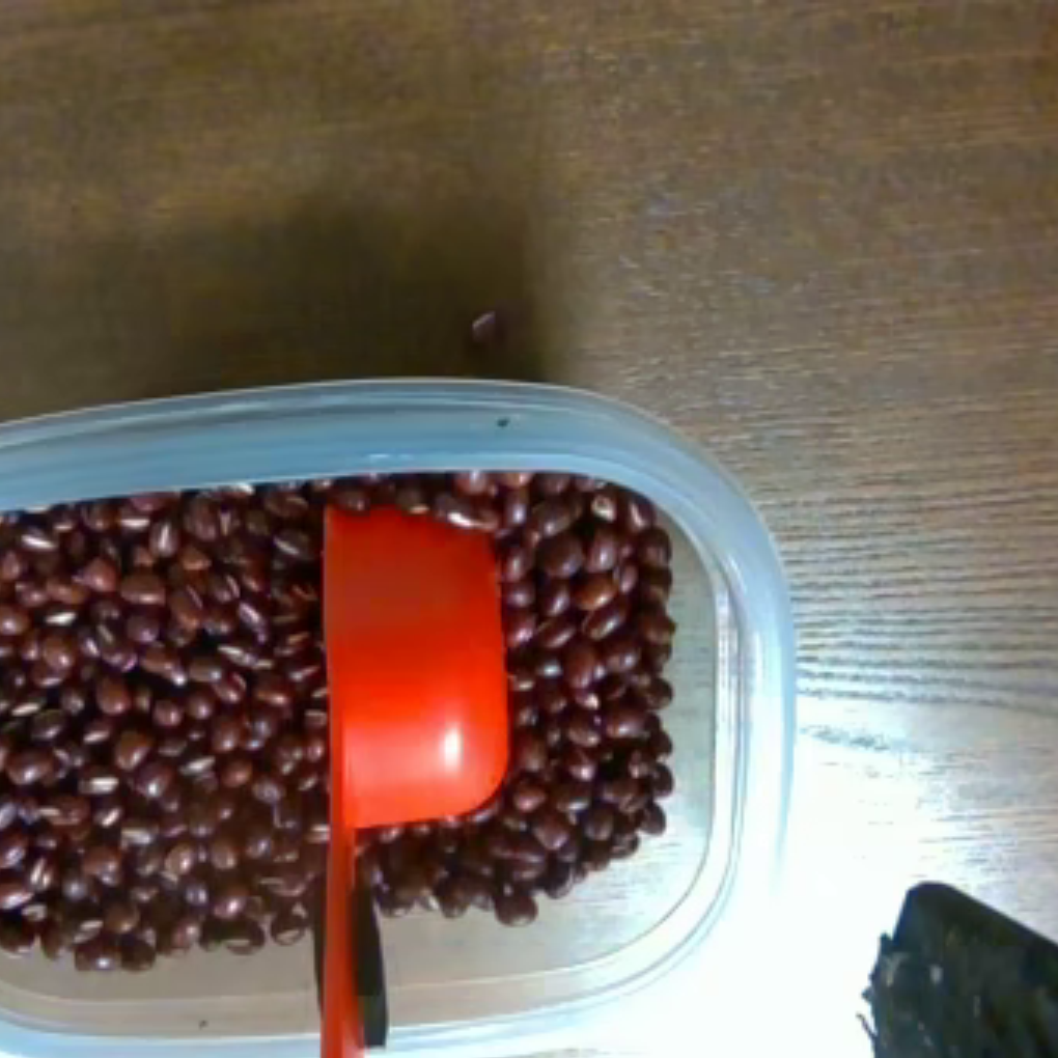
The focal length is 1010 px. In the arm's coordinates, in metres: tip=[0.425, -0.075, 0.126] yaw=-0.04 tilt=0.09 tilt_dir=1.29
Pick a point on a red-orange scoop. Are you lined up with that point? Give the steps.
Red-orange scoop: pixel (409, 571)
Spot straight below the gripper: (403, 635)
Error right in the image: about 0.001 m
Error up in the image: about 0.008 m
Image right, in the arm's axes = (cos(yaw), sin(yaw)) = (cos(-0.04), sin(-0.04)) = (0.999, -0.040)
Image up, in the arm's axes = (-sin(yaw), cos(yaw)) = (0.040, 0.999)
Move = error right * image right + error up * image up = 0.001 * (0.999, -0.040) + 0.008 * (0.040, 0.999) = (0.001, 0.008) m
Target = tip + move = (0.425, -0.075) + (0.001, 0.008) = (0.426, -0.067) m
Length of the move = sqrt(0.001^2 + 0.008^2) = 0.008 m
Lined up (within 0.02 m)? 0.008 < 0.02, so yes
